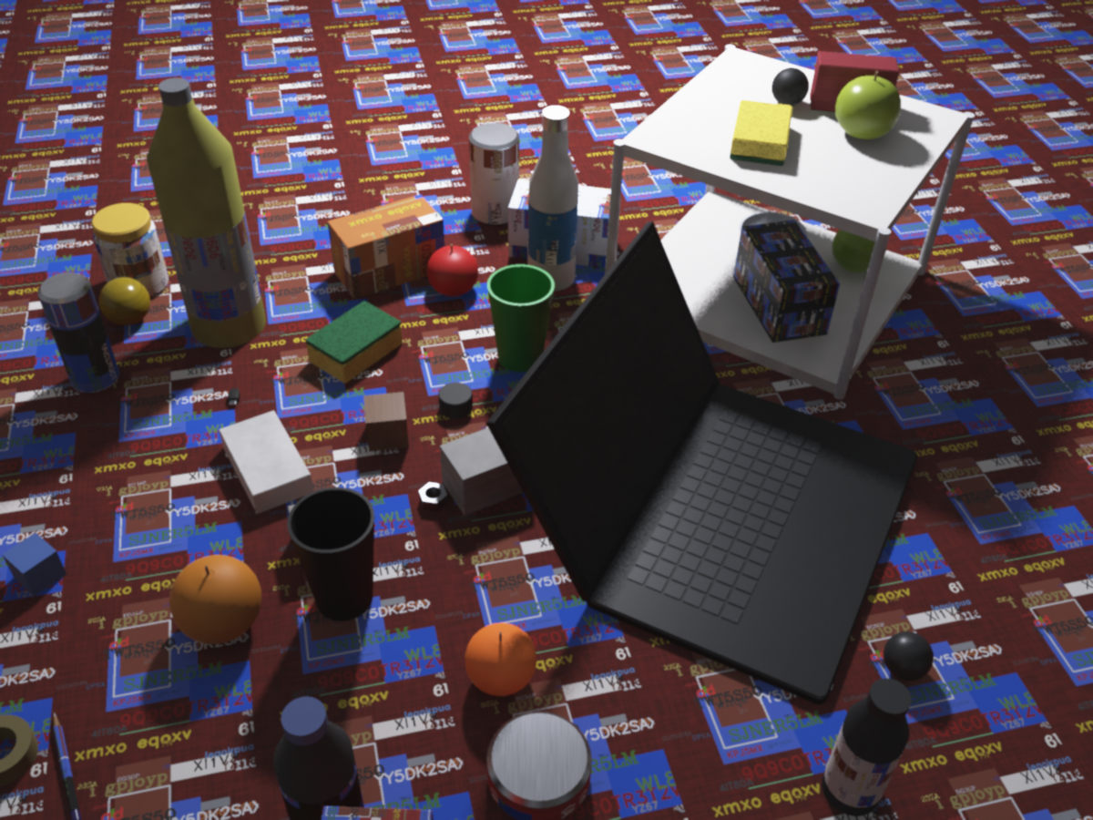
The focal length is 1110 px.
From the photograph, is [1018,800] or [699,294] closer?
[1018,800]

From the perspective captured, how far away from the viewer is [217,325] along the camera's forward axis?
1278 mm

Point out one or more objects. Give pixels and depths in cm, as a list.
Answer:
- box [385, 245]: 134.5 cm
- jar [129, 246]: 130.5 cm

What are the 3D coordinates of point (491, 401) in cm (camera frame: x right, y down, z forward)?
(-6.2, -1.0, 124.4)

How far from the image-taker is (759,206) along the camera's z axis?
154.2 cm

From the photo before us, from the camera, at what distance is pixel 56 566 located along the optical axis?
1042 mm

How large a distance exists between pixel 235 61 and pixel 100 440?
881mm

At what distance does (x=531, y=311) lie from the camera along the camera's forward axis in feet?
3.96

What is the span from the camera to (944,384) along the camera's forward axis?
1.28 meters

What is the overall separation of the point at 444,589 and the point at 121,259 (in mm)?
595

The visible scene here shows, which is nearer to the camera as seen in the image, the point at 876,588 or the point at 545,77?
the point at 876,588

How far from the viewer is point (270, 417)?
3.864ft

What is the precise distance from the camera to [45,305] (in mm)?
1154

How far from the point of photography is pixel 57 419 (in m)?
1.21

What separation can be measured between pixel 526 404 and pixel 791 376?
434mm

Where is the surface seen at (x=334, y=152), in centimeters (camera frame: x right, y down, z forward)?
(-31.1, -37.8, 162.3)

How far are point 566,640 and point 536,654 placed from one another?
0.195 feet
